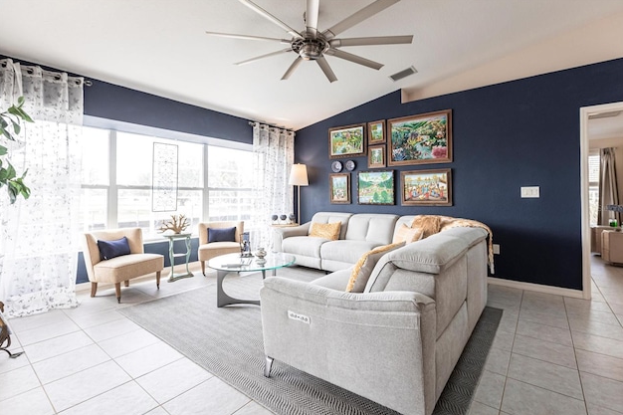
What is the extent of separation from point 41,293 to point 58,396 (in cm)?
193

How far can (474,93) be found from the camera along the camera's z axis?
394cm

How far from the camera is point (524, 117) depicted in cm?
358

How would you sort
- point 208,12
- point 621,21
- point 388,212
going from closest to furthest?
point 208,12 < point 621,21 < point 388,212

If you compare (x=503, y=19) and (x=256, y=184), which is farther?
(x=256, y=184)

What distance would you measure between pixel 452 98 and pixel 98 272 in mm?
5050

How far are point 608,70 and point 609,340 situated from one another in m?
2.84

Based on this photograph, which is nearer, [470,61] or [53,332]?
[53,332]

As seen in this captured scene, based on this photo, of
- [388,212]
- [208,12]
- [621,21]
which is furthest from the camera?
[388,212]

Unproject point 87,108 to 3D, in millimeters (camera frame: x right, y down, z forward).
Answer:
(-2658, -1168, 3452)

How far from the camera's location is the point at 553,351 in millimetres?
2105

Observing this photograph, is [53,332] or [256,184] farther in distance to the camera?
[256,184]

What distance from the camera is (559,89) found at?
3357mm

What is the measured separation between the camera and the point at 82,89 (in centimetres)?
333

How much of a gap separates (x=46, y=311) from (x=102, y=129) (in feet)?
7.89

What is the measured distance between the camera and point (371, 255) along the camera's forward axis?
180 cm

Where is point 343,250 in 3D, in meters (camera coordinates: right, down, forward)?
(0.47, 0.61, 4.12)

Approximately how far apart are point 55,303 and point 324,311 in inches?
129

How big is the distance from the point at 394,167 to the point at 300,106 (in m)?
1.89

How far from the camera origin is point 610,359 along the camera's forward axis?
1.98 m

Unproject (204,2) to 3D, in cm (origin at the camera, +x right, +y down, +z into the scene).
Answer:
(-87, -168, 238)

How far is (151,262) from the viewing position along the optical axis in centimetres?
357

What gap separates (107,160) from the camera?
4120 mm
